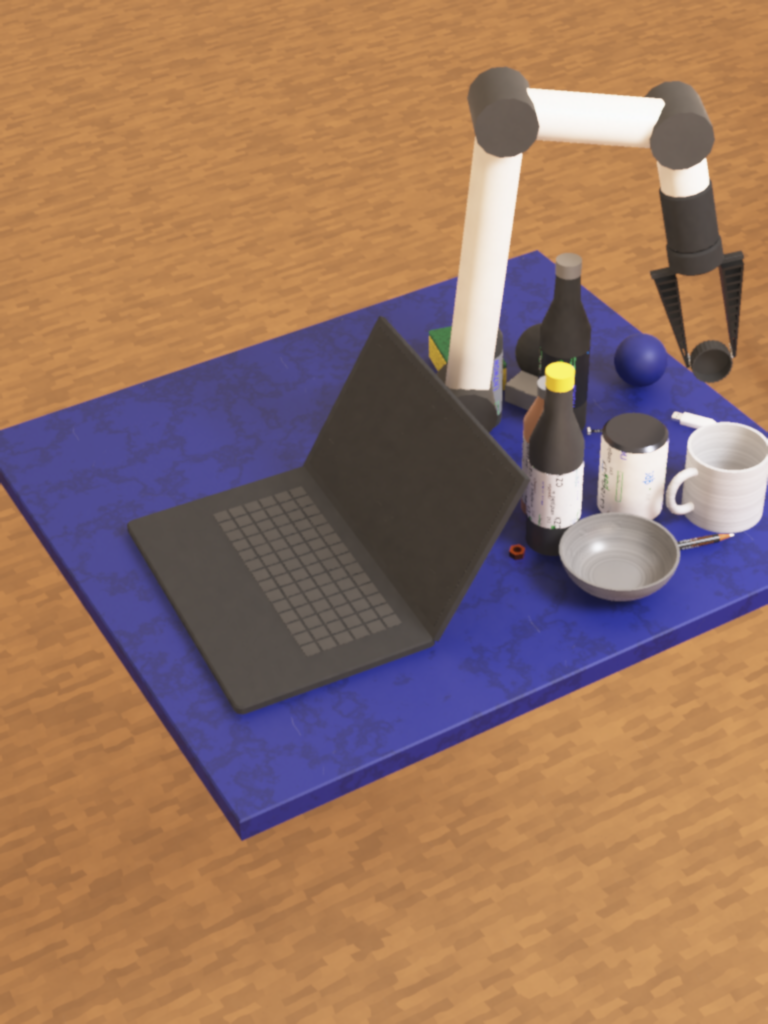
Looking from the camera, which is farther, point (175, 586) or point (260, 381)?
point (260, 381)

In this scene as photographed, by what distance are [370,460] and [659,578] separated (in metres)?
0.347

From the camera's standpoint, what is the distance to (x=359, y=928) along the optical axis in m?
2.734

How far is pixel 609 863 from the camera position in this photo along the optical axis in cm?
281.9

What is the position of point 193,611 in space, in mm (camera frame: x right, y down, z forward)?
(-205, 107, 1936)

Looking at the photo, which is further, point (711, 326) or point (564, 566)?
point (711, 326)

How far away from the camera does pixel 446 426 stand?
1.926 metres

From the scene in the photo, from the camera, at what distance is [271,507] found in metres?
2.068

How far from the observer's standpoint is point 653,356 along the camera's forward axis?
221.2 cm

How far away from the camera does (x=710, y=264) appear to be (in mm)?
1941

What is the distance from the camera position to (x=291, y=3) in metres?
5.348

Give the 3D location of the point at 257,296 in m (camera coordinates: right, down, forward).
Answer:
(-0.289, -0.492, 4.110)

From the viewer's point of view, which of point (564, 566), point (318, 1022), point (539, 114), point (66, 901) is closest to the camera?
point (539, 114)

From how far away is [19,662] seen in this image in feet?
10.500

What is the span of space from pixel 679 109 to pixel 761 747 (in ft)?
4.776

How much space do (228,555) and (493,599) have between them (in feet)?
0.985

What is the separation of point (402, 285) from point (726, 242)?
0.782m
